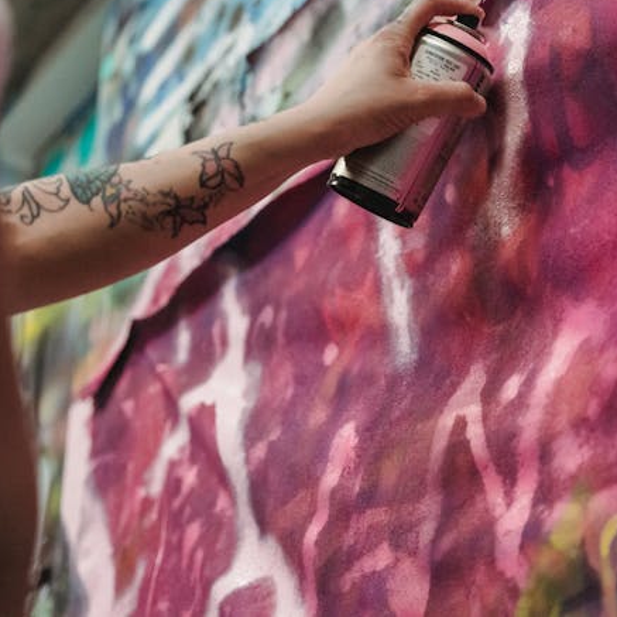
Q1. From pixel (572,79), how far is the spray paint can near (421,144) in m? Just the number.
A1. 0.13

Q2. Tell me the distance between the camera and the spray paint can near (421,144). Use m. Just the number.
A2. 1.31

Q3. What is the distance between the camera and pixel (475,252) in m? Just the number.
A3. 1.35

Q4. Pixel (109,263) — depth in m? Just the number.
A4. 1.34

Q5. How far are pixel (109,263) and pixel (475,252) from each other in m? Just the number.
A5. 0.30

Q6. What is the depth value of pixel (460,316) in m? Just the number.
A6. 1.34

